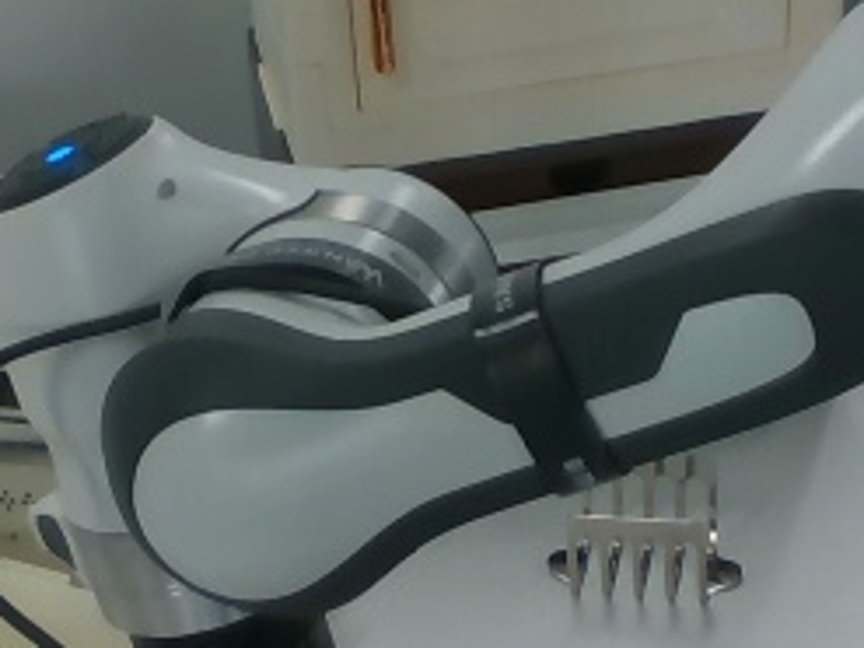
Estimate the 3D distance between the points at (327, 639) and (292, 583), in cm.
18.4
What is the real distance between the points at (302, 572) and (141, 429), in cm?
6.4
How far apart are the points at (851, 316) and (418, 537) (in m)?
0.14
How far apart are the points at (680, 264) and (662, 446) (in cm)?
5.5
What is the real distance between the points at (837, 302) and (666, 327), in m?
0.05
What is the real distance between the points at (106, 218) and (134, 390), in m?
0.09
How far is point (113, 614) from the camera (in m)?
0.79
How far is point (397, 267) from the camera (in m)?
0.68
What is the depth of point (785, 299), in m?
0.57
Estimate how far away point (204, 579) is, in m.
0.64
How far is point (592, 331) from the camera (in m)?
0.59
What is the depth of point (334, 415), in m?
0.61
